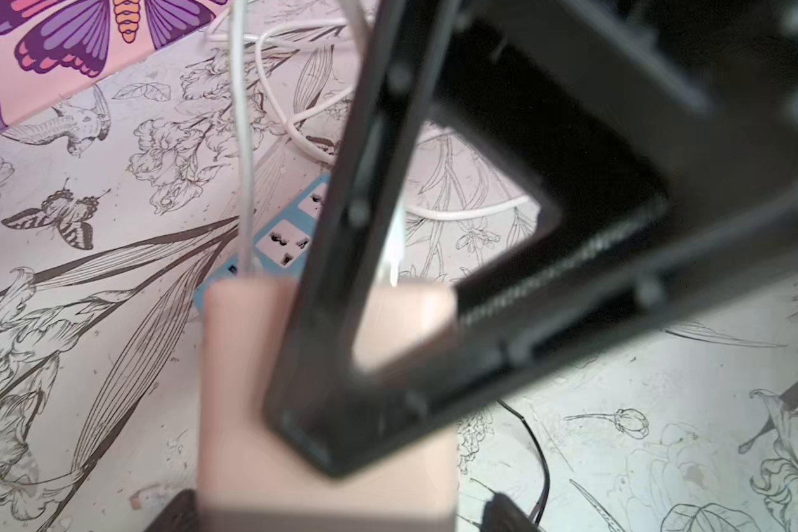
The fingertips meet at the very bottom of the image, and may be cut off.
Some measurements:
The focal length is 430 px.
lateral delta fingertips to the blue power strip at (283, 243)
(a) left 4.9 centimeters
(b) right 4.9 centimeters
(a) left 4.9 centimeters
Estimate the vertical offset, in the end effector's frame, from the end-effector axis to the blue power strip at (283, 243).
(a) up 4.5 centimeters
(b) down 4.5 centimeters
(b) down 4.5 centimeters
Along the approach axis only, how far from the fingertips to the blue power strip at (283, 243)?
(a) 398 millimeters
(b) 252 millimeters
(b) 252 millimeters
